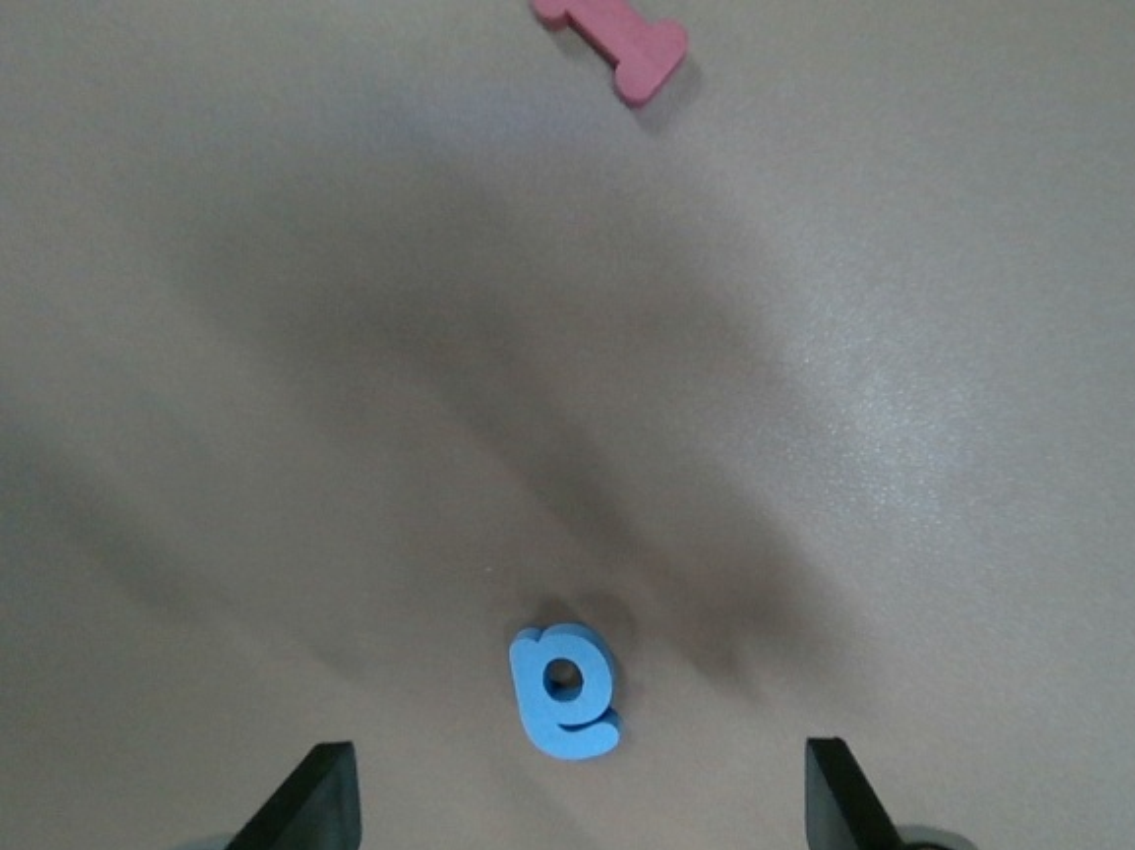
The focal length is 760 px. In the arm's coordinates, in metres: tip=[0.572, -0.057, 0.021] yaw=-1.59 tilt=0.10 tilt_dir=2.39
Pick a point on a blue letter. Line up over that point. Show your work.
Blue letter: pixel (571, 723)
Going straight down, the gripper lands at: (593, 710)
Error right in the image ≈ -0.006 m
Error up in the image ≈ -0.003 m
Image right, in the arm's axes = (cos(yaw), sin(yaw)) = (cos(-1.59), sin(-1.59)) = (-0.019, -1.000)
Image up, in the arm's axes = (-sin(yaw), cos(yaw)) = (1.000, -0.019)
Move = error right × image right + error up × image up = -0.006 × (-0.019, -1.000) + (-0.003) × (1.000, -0.019) = (-0.003, 0.006) m
New position = tip + move = (0.572, -0.057) + (-0.003, 0.006) = (0.569, -0.051) m
Distance to move = √((-0.003)² + 0.006²) = 0.007 m
Lined up before the move (within 0.02 m)? 0.007 < 0.02, so yes
